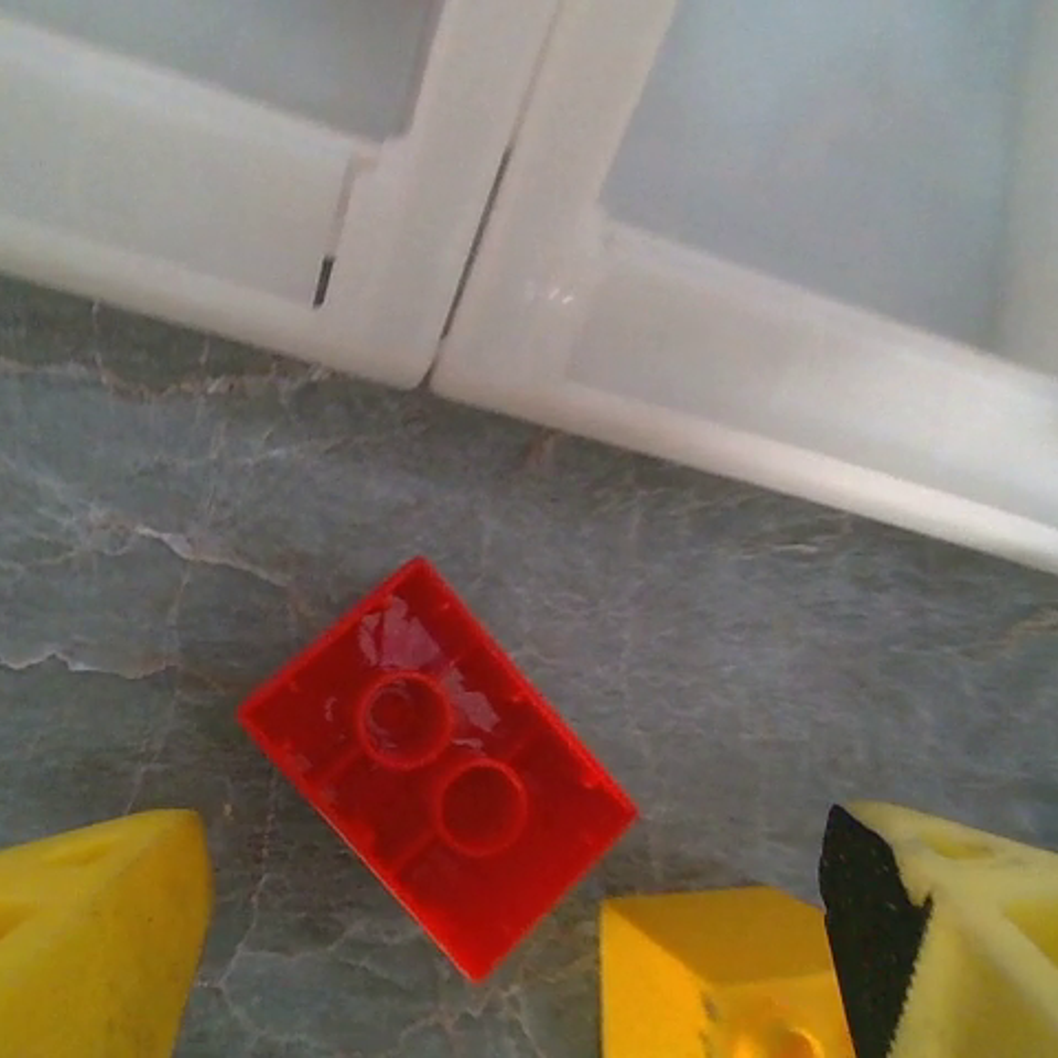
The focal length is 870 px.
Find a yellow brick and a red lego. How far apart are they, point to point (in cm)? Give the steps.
Yellow brick: pixel (710, 975), depth ≈ 11.1 cm
Red lego: pixel (406, 726), depth ≈ 11.8 cm
Difference in the image plane ≈ 5.0 cm
Depth difference = 11.8 − 11.1 = 0.7 cm
Distance = √(difference in the image plane² + depth difference²) = √(5.0² + 0.7²) = 5.0 cm
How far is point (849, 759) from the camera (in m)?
0.157
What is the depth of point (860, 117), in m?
0.171
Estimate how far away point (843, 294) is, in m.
0.164
